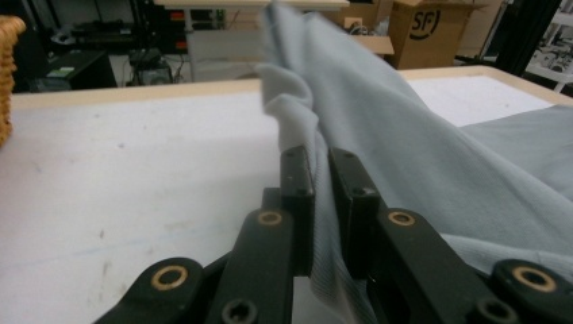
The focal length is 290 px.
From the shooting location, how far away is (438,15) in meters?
2.148

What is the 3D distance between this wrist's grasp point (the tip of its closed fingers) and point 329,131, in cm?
5.6

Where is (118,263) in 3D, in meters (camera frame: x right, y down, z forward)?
(-0.094, 0.056, 0.162)

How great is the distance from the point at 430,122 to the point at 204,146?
0.591 feet

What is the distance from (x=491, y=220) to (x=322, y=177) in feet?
0.322

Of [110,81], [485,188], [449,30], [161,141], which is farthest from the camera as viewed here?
[449,30]

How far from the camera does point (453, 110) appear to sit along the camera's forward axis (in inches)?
13.84

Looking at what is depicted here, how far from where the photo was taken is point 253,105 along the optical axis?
329mm

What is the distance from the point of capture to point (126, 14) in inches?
97.21

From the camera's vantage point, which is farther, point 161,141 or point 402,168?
point 161,141

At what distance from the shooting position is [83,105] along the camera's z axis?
1.018ft

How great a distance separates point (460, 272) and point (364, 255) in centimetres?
2.8

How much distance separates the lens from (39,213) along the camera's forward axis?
0.187 metres

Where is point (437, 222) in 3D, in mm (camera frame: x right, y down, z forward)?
(74, 29, 144)

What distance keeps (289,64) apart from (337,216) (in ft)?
0.378

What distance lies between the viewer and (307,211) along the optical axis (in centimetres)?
7.9

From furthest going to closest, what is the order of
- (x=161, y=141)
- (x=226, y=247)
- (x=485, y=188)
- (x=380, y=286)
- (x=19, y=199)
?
(x=161, y=141)
(x=19, y=199)
(x=226, y=247)
(x=485, y=188)
(x=380, y=286)

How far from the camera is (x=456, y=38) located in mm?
2299

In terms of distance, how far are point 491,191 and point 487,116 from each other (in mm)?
242

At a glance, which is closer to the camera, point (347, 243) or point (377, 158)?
point (347, 243)

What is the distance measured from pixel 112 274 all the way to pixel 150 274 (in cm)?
12.4

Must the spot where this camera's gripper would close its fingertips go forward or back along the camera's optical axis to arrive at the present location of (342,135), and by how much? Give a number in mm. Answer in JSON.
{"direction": "forward", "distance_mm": 49}

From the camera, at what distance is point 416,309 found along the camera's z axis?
0.054m

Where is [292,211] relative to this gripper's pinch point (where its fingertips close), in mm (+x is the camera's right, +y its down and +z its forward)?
(-8, 6, -34)

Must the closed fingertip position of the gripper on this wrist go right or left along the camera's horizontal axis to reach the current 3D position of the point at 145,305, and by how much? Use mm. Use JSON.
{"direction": "left", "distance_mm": 35}

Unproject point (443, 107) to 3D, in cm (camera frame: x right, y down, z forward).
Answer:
(19.0, -6.8, 35.5)

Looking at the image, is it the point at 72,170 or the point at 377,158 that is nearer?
the point at 377,158
